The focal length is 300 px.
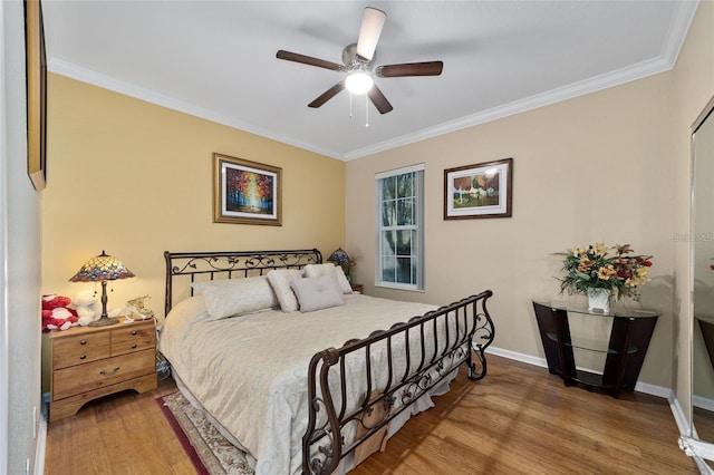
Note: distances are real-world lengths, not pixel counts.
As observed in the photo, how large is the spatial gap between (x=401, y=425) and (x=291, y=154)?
3.41m

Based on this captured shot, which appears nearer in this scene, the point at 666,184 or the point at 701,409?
the point at 701,409

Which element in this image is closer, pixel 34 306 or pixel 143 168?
pixel 34 306

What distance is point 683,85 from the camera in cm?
214

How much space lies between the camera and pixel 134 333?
7.91 feet

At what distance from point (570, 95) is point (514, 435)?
2.99 m

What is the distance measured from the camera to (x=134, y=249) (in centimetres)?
276

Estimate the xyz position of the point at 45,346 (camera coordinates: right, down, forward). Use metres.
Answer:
(-2.40, 0.84, 2.29)

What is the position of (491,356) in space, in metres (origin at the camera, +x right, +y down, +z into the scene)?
(1.50, 1.32, 3.32)

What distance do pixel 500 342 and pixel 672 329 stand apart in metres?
1.38

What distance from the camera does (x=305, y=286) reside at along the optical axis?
2.93 m

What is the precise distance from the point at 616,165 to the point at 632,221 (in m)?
0.51

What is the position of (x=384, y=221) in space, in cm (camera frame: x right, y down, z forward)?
(41, -24, 447)

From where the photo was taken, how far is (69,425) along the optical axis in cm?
204

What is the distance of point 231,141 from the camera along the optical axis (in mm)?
3473

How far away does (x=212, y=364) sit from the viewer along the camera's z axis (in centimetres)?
191

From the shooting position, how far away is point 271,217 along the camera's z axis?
385 centimetres

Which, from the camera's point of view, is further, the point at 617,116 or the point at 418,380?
the point at 617,116

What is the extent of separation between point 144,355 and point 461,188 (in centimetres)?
359

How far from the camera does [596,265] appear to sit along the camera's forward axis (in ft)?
8.06

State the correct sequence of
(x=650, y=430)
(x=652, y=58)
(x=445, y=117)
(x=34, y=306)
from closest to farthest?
(x=34, y=306) < (x=650, y=430) < (x=652, y=58) < (x=445, y=117)

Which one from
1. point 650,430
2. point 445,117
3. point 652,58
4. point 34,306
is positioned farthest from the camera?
point 445,117

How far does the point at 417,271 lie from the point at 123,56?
12.1 feet
